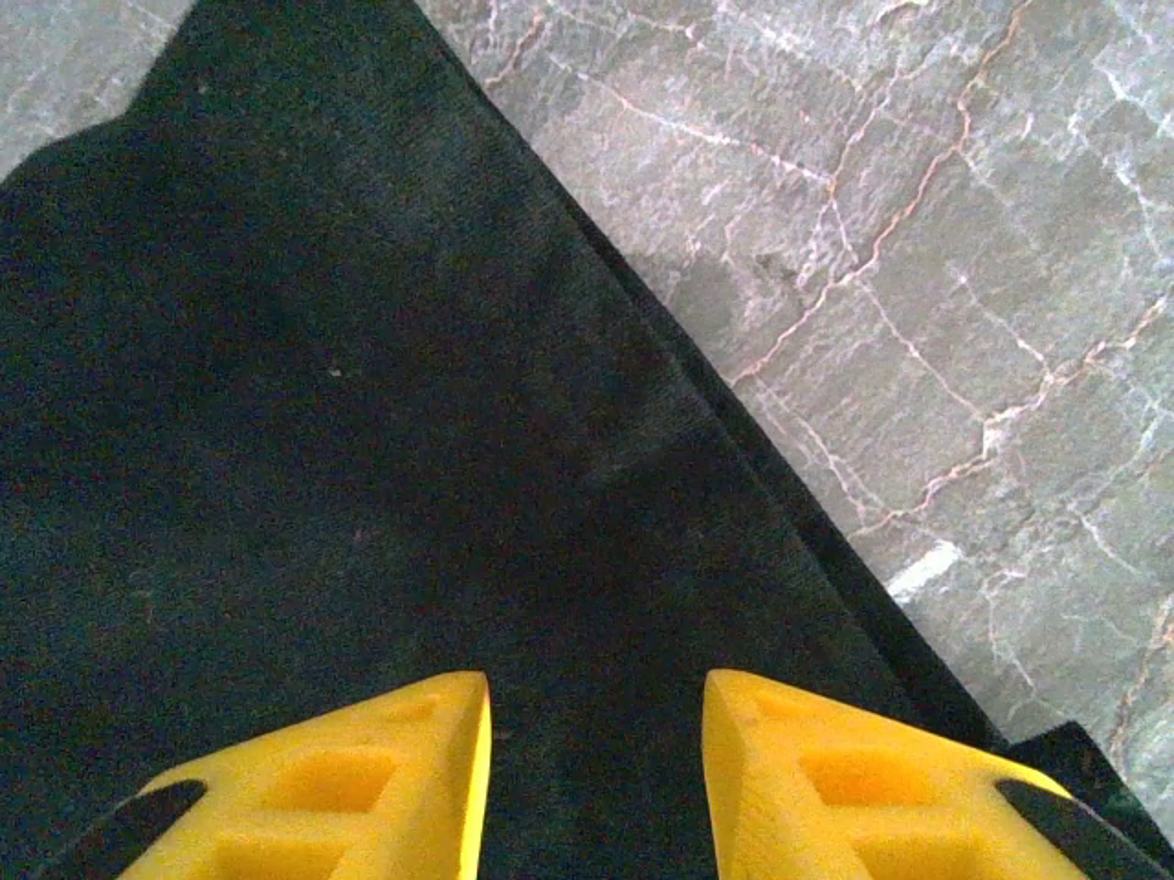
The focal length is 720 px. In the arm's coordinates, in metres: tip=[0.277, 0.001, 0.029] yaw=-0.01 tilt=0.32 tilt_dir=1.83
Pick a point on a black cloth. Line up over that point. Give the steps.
Black cloth: at (360, 429)
Going straight down, the gripper lands at: (603, 664)
Gap right in the image ≈ -0.033 m
Gap up in the image ≈ 0.035 m
Image right, in the arm's axes = (cos(yaw), sin(yaw)) = (cos(-0.01), sin(-0.01)) = (1.000, -0.010)
Image up, in the arm's axes = (-sin(yaw), cos(yaw)) = (0.010, 1.000)
Move = gap right * image right + gap up * image up = -0.033 * (1.000, -0.010) + 0.035 * (0.010, 1.000) = (-0.033, 0.035) m
Target = tip + move = (0.277, 0.001) + (-0.033, 0.035) = (0.244, 0.036) m
Length of the move = sqrt((-0.033)^2 + 0.035^2) = 0.048 m
Lined up before moving (within 0.02 m)? 0.048 >= 0.02, so no
